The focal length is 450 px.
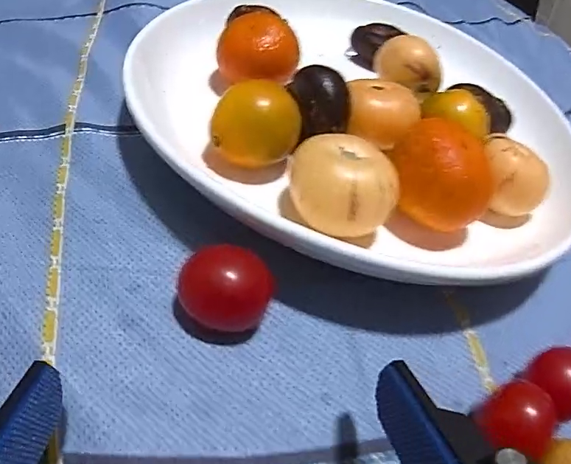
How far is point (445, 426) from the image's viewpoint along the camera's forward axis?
0.083m

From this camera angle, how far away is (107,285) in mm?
157

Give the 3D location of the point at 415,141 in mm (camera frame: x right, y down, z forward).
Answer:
(52, -36, 172)

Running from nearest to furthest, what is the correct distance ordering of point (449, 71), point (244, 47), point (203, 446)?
point (203, 446) → point (244, 47) → point (449, 71)

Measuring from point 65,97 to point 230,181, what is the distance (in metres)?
0.123

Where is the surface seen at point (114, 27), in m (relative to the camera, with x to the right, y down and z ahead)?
(-0.121, -0.152, 0.293)

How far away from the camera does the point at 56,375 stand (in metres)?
0.104

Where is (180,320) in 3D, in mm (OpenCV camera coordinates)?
(-36, 31, 153)

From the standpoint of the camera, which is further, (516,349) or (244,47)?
(244,47)

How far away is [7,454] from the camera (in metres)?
0.072

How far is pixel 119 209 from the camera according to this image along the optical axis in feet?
0.592

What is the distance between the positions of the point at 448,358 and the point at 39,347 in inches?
5.90

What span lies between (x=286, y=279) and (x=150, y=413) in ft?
0.232

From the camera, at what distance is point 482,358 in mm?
164

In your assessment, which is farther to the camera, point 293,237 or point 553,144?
point 553,144

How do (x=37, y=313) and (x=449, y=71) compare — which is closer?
(x=37, y=313)

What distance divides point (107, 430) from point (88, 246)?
0.075m

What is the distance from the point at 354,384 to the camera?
15.0 centimetres

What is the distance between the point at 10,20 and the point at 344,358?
359 mm

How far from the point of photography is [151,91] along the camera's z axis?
19.7 centimetres

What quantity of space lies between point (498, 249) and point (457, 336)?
4.7 centimetres

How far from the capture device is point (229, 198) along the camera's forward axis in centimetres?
14.6

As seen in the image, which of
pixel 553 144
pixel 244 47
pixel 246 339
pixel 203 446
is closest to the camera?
pixel 203 446
